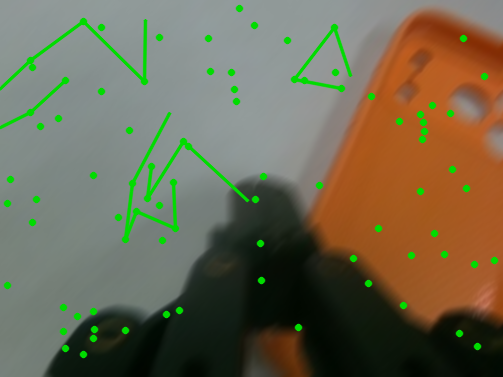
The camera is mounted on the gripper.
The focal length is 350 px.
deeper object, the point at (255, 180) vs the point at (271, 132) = point at (271, 132)
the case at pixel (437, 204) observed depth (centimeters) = 12.2
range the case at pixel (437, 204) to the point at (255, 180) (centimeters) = 7.0
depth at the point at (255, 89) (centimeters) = 13.7
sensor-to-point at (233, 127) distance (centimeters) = 12.8
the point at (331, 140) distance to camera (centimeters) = 13.4
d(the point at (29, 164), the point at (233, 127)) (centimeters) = 7.1
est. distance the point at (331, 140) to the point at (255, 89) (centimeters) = 3.6
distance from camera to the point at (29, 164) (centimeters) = 10.9
